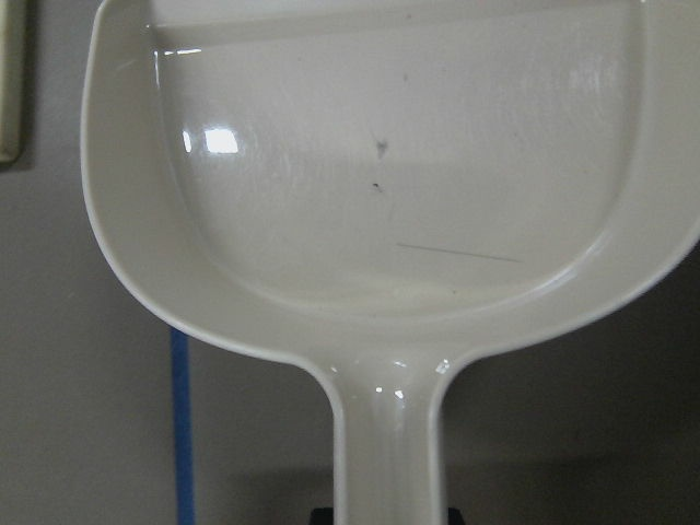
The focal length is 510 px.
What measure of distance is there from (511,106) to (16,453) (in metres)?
0.316

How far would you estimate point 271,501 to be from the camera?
0.898 ft

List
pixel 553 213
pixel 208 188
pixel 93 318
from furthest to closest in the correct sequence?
pixel 93 318
pixel 208 188
pixel 553 213

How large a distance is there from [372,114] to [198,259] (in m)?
0.098

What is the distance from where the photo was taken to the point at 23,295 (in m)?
0.290

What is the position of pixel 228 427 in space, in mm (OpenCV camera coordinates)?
(-67, 88, 278)

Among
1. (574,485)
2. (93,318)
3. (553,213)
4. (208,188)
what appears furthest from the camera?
(93,318)

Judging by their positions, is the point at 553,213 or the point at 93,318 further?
the point at 93,318

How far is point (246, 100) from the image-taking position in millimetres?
229

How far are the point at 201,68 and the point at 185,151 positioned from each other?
4.0cm

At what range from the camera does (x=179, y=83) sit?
9.37 inches

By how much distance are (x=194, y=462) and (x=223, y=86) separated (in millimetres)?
196

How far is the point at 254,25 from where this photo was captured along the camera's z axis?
228 millimetres

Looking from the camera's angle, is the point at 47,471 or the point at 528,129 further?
the point at 47,471

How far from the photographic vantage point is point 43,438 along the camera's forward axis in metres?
0.284

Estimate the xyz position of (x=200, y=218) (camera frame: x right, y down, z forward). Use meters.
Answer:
(-0.067, -0.021, 0.228)

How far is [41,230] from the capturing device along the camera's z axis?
292mm

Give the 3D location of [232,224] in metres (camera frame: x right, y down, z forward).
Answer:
(-0.052, -0.018, 0.225)

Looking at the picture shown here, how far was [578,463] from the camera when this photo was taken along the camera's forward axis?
266mm

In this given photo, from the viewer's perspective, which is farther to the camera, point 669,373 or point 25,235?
point 25,235

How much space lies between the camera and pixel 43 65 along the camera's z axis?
0.300 m

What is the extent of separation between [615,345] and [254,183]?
0.670 ft

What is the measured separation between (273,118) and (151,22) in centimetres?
7.6
